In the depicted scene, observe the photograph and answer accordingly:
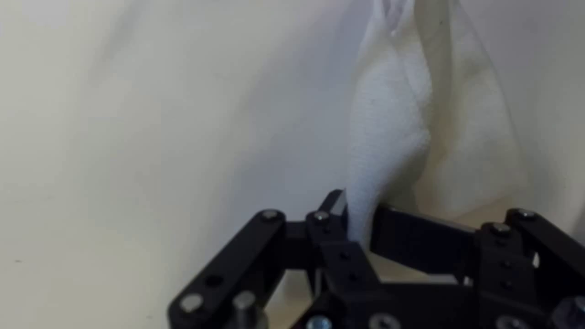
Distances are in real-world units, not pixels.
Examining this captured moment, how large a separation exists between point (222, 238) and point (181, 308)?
127 millimetres

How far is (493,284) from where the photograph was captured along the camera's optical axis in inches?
3.43

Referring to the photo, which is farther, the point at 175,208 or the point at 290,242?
the point at 175,208

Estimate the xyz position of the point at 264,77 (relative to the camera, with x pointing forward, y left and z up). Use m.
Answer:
(0.194, 0.017, 0.051)

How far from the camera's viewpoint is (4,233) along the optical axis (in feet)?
0.637

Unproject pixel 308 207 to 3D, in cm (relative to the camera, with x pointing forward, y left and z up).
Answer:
(21.6, -0.9, -2.7)

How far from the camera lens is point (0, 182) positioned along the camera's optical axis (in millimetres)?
187

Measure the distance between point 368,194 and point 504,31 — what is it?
15.6 cm

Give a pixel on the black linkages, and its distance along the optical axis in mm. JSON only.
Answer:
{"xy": [230, 259], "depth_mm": 104}

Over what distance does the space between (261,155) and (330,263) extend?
0.386 ft

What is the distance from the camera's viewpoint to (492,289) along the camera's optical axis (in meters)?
0.086

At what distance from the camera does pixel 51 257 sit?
0.201 metres

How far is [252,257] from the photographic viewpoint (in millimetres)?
105

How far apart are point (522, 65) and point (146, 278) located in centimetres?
27.4

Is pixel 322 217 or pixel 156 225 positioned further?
pixel 156 225

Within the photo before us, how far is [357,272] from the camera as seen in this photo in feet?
0.301

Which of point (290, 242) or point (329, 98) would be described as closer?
point (290, 242)

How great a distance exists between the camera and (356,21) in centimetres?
19.4
